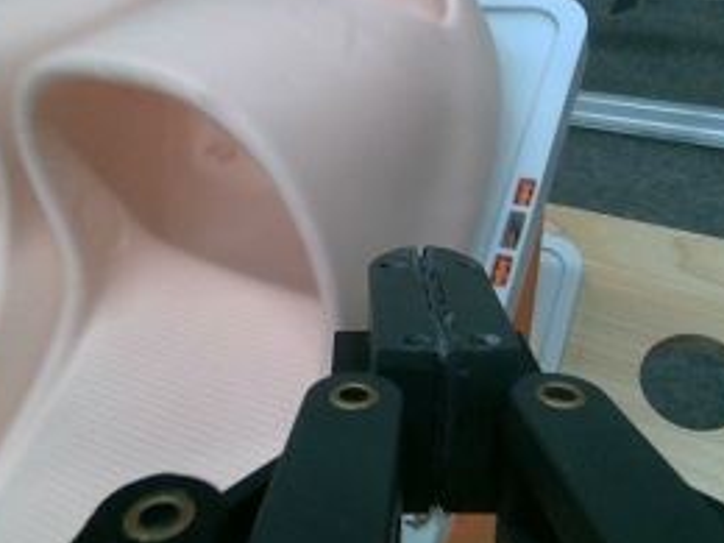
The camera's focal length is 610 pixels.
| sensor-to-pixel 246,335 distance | 7.0 inches |
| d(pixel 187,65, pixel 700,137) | 47.3 inches |
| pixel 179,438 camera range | 6.5 inches |
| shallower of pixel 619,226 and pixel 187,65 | Pixel 187,65 |
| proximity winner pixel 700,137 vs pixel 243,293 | Pixel 243,293 |
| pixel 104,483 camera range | 6.5 inches |
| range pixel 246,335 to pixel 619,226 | 10.1 inches |
